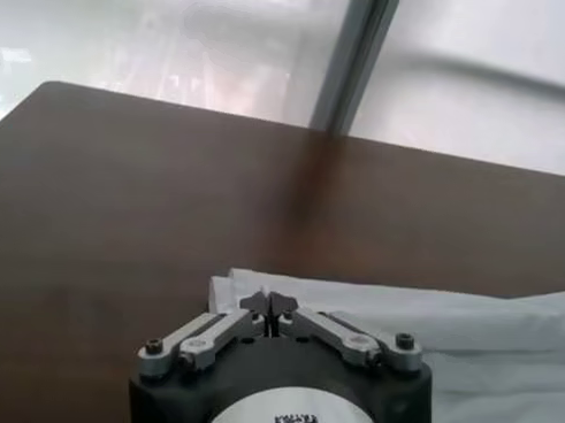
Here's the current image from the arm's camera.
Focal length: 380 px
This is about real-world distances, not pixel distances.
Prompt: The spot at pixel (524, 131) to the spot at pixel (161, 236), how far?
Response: About 101.8 cm.

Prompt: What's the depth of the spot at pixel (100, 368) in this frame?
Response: About 23.0 cm.

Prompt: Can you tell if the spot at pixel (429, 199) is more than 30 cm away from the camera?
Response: Yes.

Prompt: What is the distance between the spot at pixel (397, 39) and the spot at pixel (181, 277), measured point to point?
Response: About 74.2 cm.

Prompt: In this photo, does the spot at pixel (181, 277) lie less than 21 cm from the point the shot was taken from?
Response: No.

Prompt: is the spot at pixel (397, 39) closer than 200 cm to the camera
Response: Yes.

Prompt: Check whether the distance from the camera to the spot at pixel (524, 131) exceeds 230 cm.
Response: No.

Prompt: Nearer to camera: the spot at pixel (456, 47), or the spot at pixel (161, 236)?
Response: The spot at pixel (161, 236).

